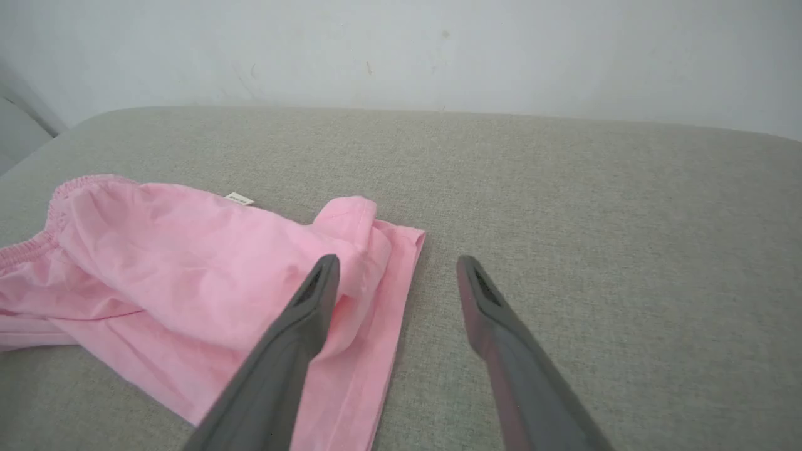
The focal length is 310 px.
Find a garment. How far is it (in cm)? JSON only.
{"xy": [157, 276], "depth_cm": 17.4}
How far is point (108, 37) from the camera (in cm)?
57.7
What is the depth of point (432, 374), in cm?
16.7
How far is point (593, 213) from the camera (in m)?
0.23
